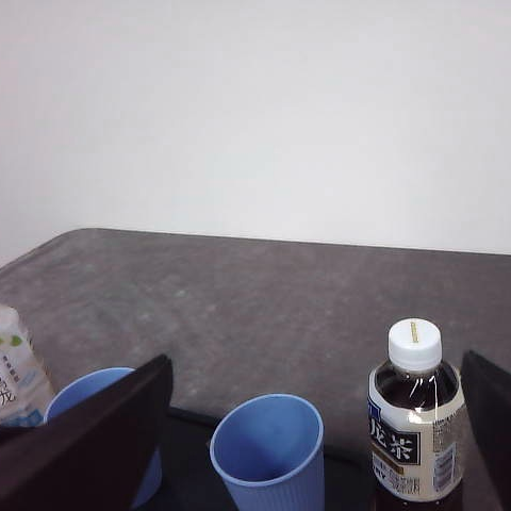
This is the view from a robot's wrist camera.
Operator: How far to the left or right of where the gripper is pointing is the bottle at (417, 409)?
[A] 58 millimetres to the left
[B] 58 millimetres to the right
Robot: [B] 58 millimetres to the right
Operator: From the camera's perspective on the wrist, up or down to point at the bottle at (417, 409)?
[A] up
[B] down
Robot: [B] down
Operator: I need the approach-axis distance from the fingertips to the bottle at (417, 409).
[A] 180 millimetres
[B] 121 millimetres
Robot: [B] 121 millimetres
